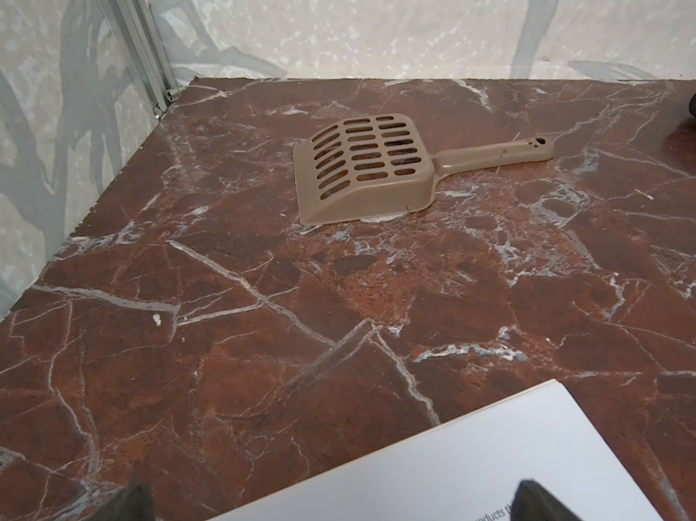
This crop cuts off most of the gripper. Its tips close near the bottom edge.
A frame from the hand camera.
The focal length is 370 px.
Is the brown slotted scoop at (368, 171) inside 40 cm of the manipulator's finger tips?
Yes.
